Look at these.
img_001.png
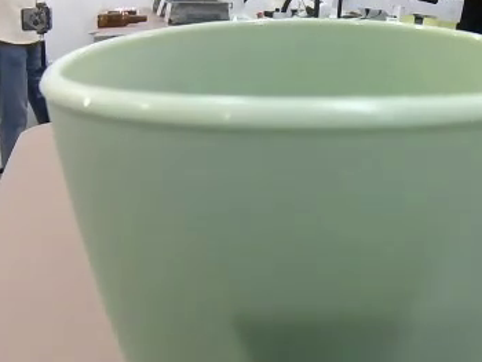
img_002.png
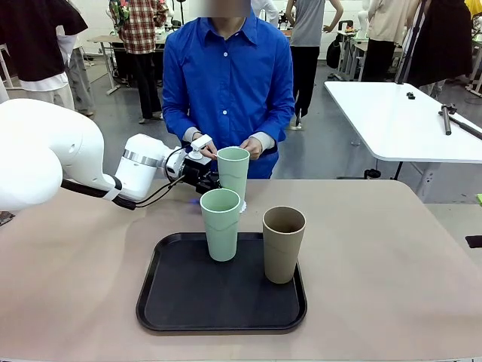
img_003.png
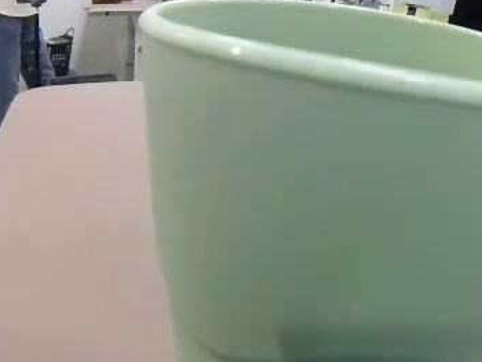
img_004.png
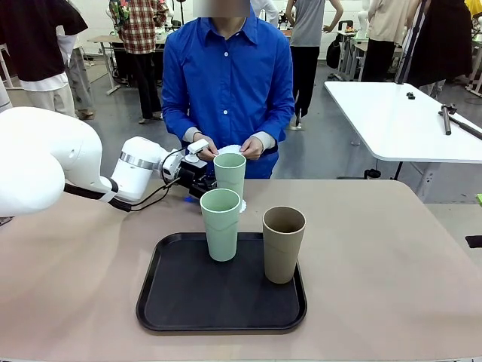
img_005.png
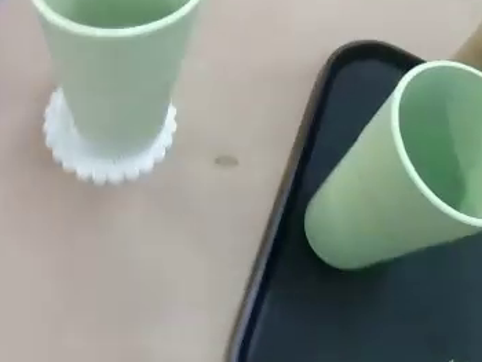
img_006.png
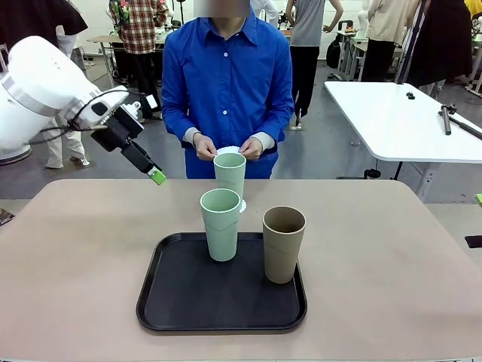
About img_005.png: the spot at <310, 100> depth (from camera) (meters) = 0.38
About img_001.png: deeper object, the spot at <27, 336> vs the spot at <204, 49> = spot at <27, 336>
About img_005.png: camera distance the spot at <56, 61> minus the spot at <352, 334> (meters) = -0.10
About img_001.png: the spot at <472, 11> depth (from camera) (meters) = 2.50
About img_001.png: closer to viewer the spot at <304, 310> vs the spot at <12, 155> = spot at <304, 310>
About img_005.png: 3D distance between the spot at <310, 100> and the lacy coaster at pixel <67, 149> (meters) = 0.18
